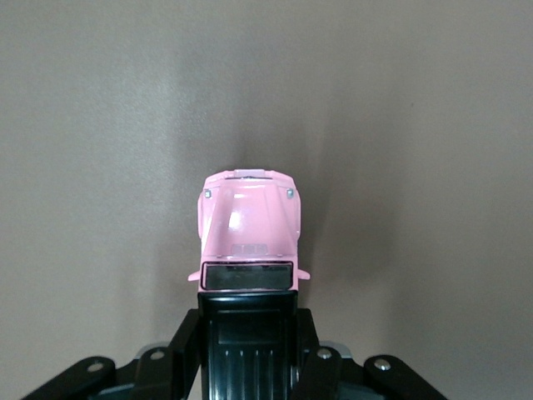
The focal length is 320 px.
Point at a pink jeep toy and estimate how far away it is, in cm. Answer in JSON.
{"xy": [248, 207], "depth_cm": 14.8}
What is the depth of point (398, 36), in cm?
18.1
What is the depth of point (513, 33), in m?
0.188
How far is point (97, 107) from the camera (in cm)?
16.9
